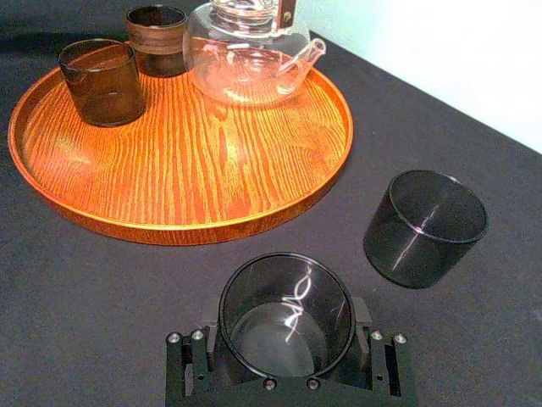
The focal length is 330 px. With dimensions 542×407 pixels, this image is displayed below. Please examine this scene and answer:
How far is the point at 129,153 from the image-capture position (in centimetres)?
30.3

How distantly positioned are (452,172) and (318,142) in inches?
5.38

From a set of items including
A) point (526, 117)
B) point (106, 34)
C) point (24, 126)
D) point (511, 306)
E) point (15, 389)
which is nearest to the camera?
point (15, 389)

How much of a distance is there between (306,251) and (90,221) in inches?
6.25

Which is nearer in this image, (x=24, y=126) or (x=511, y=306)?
(x=511, y=306)

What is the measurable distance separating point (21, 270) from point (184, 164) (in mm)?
143

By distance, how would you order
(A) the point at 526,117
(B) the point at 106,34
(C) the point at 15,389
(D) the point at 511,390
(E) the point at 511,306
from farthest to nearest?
(B) the point at 106,34 > (A) the point at 526,117 > (E) the point at 511,306 > (D) the point at 511,390 > (C) the point at 15,389

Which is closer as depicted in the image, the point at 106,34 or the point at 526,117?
the point at 526,117

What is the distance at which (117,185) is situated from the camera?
27.5cm

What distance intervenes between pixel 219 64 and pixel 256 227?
0.603 ft

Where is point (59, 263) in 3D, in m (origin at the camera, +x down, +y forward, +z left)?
(0.038, 0.228, 0.147)

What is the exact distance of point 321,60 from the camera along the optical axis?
0.475 m

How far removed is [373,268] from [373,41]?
37.3 centimetres

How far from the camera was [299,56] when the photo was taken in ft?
1.043

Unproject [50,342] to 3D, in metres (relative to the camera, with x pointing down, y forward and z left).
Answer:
(0.079, 0.194, 0.131)

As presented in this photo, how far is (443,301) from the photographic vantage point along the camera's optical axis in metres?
0.233

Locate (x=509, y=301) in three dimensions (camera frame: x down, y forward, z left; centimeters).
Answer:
(6.7, 23.7, -17.0)

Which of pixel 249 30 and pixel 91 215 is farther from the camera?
pixel 249 30

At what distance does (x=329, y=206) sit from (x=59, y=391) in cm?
21.9

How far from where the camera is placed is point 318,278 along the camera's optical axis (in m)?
0.185

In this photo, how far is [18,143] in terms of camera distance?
28.9 cm

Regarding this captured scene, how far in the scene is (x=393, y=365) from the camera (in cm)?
14.7

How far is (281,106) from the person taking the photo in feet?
1.233
